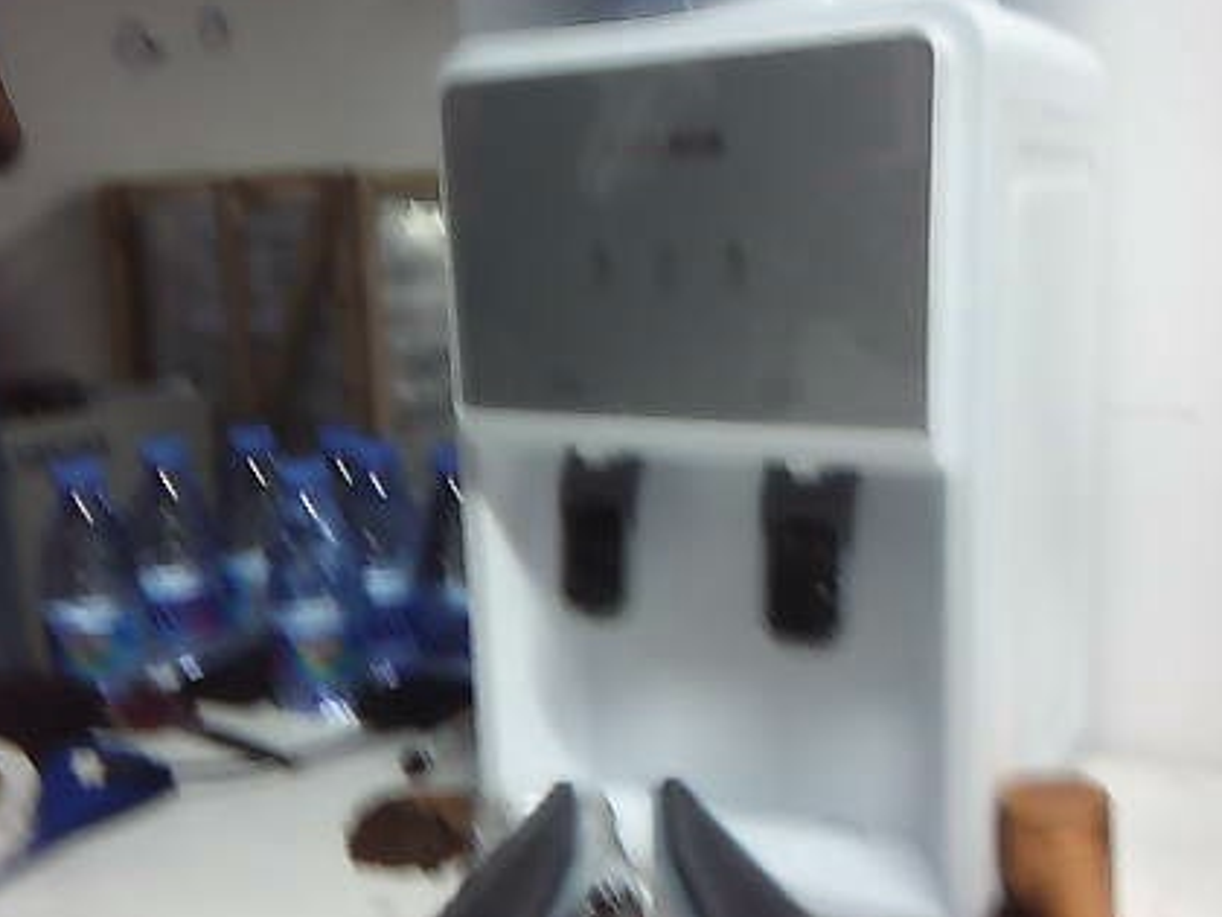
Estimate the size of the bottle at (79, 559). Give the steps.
Real size ~ 16.4 cm
Edge pixels: (56, 461), (112, 693)
Size in the image = sqrt((112 - 56)**2 + (693 - 461)**2) = 239 px
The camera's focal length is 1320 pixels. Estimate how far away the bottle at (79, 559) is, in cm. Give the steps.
Distance from the camera = focal length * real size / size in the image = 1320 * 16.4 / 239 = 90.6 cm
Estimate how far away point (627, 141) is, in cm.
56.4
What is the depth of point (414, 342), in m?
2.42
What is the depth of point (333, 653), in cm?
88.8
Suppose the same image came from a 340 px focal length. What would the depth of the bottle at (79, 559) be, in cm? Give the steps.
Distance from the camera = focal length * real size / size in the image = 340 * 16.4 / 239 = 23.3 cm
